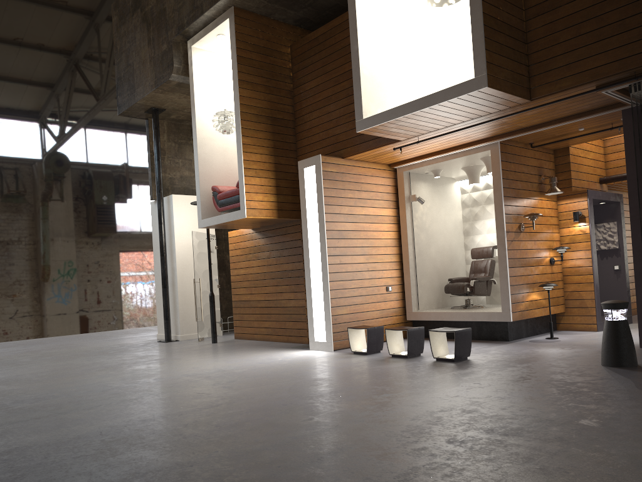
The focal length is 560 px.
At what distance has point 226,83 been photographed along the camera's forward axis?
10.8m

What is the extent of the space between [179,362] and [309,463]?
5.53 m

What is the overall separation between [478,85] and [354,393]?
140 inches

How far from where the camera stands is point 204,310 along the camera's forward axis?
11848mm

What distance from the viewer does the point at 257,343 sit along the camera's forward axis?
34.5 ft

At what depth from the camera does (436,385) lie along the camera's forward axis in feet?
18.1

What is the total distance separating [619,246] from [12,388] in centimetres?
985

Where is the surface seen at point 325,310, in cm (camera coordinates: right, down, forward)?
(7, 65, 872)

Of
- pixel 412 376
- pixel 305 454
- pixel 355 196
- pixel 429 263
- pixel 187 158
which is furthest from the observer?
pixel 187 158

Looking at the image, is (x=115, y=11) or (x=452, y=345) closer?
(x=452, y=345)

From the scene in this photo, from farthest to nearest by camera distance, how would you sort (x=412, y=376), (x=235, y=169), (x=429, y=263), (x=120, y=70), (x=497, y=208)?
(x=120, y=70) → (x=235, y=169) → (x=429, y=263) → (x=497, y=208) → (x=412, y=376)

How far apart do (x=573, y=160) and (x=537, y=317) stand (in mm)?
2697

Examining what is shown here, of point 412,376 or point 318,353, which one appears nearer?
point 412,376

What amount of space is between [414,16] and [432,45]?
52cm

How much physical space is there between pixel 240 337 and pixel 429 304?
13.2 feet

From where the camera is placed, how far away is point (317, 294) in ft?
29.1

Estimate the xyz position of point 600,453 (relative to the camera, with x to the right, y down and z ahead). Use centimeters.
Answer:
(163, 107, 323)

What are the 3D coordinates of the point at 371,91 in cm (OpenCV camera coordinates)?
(68, -239, 749)

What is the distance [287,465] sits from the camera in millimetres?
3372

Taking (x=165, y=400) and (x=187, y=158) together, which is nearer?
(x=165, y=400)

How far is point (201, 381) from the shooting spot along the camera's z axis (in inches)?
260

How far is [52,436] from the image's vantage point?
4440 mm

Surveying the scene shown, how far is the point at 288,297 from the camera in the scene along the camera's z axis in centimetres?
1023
